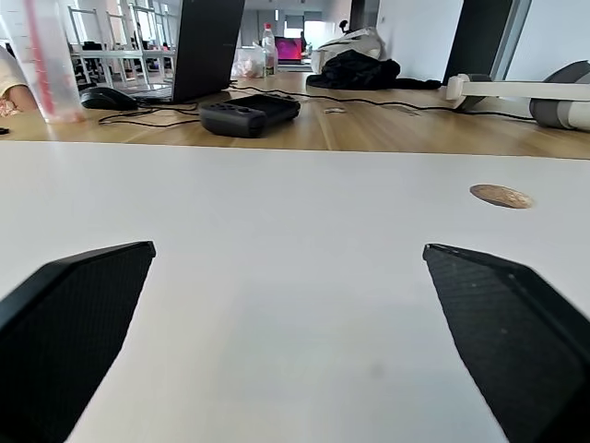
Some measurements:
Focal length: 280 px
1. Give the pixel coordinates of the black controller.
(250, 113)
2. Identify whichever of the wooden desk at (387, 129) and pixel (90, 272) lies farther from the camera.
Looking at the wooden desk at (387, 129) and pixel (90, 272), the one further back is the wooden desk at (387, 129).
